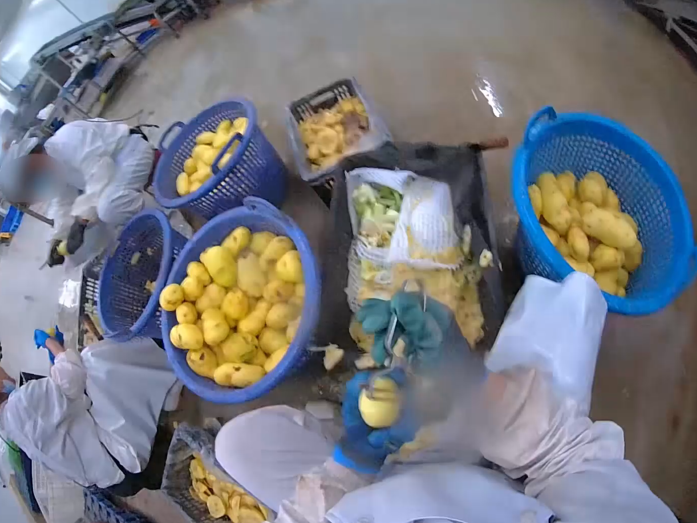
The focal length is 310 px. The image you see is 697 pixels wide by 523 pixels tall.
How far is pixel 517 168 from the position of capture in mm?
531

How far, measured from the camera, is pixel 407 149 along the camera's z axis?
0.70 m

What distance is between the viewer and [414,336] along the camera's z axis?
0.28 meters

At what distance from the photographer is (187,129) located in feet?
3.27

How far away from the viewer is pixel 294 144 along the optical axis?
962 millimetres

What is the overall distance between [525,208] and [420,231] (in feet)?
0.77

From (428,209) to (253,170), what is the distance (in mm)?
551

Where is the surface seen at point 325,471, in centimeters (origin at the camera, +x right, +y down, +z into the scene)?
(-2.8, 26.7, 33.3)

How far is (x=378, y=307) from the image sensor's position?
1.024 feet

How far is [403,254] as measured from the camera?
67.5cm

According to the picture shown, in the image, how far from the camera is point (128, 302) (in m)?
0.99

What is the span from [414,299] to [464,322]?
0.44m

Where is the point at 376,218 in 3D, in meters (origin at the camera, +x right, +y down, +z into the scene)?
(0.067, -0.103, 0.735)

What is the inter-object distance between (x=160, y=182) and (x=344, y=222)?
0.72 meters

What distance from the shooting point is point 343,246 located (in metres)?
0.74

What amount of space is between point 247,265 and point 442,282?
471 mm

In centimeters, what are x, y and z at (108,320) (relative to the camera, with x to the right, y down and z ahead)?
(-94.1, 21.3, 94.3)

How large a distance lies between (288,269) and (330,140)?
0.47 m
